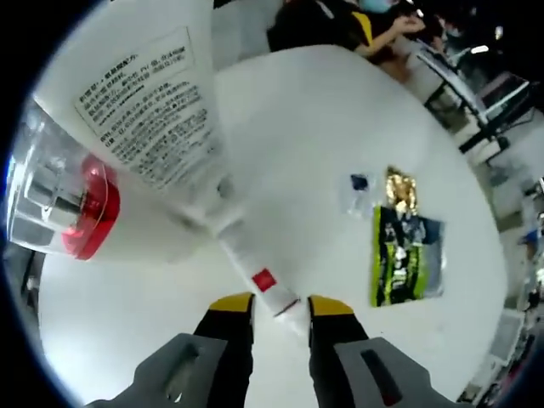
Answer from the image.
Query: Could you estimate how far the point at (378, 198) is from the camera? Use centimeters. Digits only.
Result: 20
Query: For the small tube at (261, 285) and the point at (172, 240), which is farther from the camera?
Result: point at (172, 240)
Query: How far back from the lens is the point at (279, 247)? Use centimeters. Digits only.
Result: 17
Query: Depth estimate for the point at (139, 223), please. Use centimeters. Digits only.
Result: 16
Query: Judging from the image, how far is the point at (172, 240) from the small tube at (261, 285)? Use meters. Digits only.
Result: 0.10
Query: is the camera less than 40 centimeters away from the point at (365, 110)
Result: Yes
